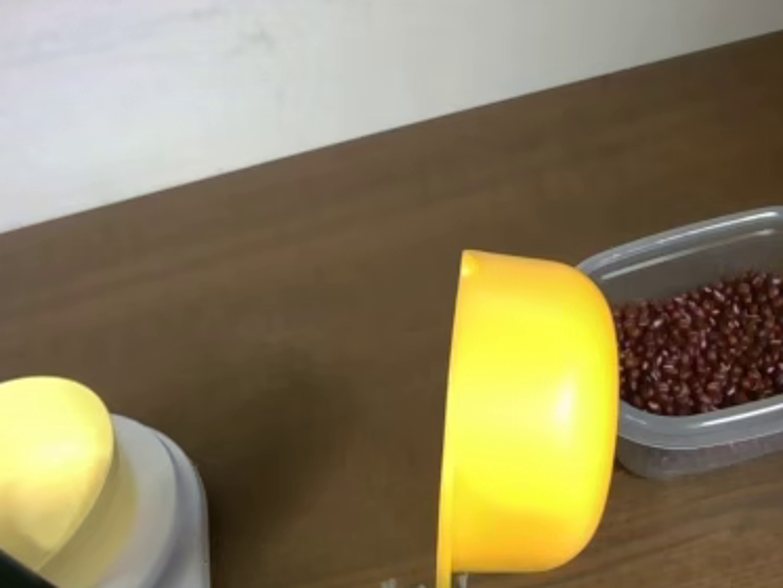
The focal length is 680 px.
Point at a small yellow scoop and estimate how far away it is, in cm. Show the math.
Position in the image: (534, 385)
Endpoints: (520, 569), (542, 261)
Apparent size = sqrt((542 - 520)^2 + (569 - 261)^2) = 309 px
Actual size: about 4.6 cm
Depth = focal length * actual size / apparent size = 680 * 4.6 / 309 = 10.1 cm
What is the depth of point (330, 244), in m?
0.507
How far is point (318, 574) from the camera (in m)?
0.344
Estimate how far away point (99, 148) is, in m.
0.544
